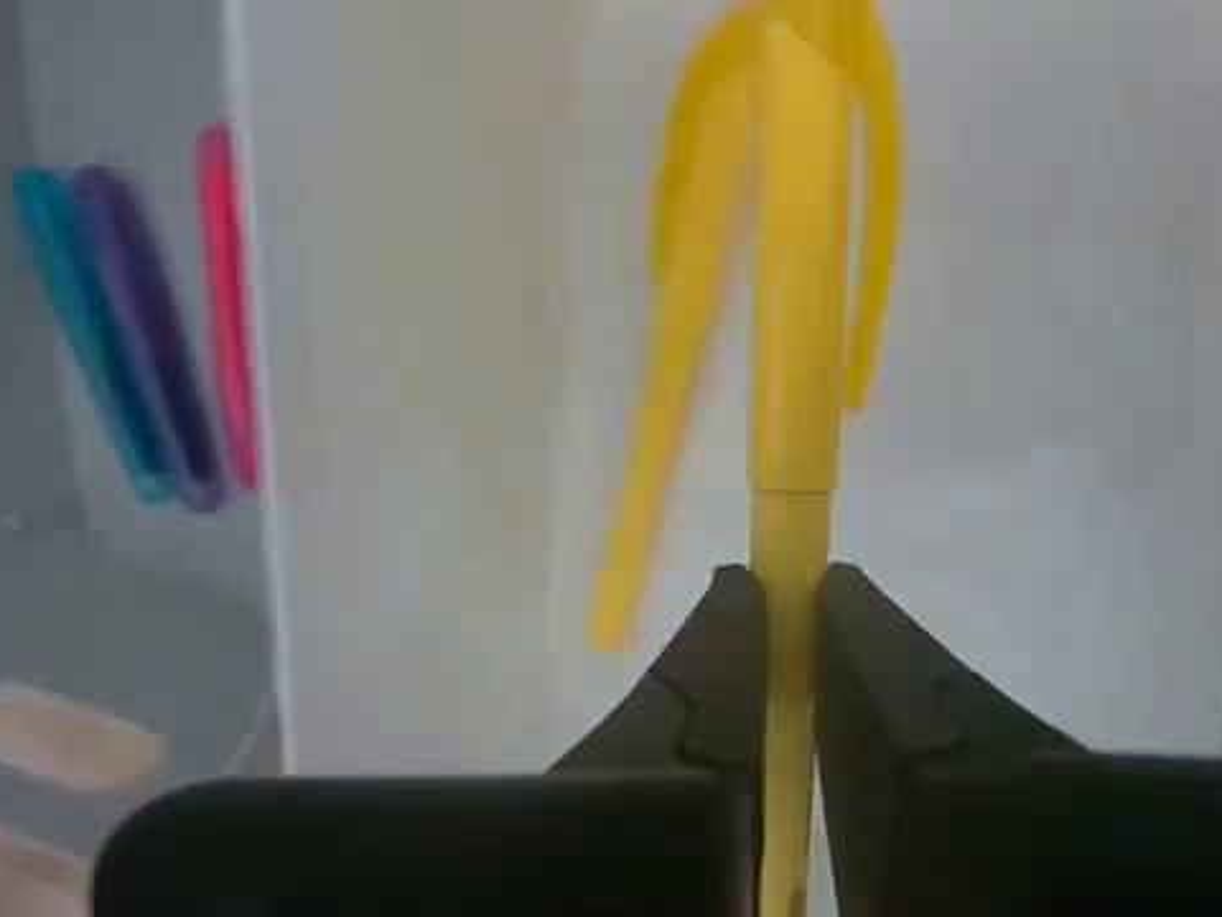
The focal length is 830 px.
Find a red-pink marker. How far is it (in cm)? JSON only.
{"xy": [215, 161], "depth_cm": 19.9}
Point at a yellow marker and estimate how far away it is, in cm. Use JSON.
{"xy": [798, 49], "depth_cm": 9.1}
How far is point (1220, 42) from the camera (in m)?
0.137
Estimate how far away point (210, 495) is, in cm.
23.2
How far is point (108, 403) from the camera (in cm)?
22.9
